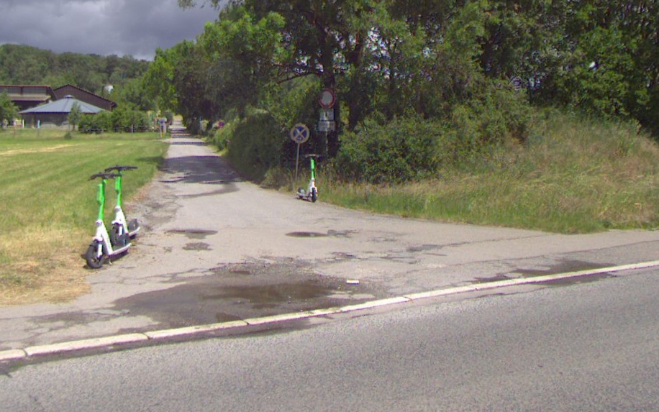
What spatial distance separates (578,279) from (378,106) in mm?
12459

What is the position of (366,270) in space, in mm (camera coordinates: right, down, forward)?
(423, 747, 8992)

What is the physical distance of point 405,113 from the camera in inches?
719

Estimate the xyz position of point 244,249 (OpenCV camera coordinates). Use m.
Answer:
(-1.21, 0.60, 10.15)

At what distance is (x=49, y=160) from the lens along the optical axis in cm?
2818

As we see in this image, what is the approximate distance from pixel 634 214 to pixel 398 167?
17.2 feet

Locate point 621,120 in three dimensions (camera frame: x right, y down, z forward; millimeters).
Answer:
(7943, -2348, 21100)

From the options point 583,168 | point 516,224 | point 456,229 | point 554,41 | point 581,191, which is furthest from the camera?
point 554,41

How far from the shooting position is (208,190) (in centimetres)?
1924

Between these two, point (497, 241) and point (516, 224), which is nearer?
point (497, 241)

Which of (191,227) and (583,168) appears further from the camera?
(583,168)

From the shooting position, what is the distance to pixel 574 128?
1955 centimetres

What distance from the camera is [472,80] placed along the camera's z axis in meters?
20.1

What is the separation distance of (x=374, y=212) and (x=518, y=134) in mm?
6656

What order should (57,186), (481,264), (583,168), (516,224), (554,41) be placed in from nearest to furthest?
(481,264)
(516,224)
(583,168)
(57,186)
(554,41)

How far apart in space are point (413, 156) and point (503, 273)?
920cm

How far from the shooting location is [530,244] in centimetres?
1128

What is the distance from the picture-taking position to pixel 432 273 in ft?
29.2

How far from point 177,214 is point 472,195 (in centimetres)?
618

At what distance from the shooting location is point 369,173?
1806 cm

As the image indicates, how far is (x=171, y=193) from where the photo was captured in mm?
18242

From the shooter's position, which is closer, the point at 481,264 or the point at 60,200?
the point at 481,264

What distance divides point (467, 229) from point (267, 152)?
13.3 meters
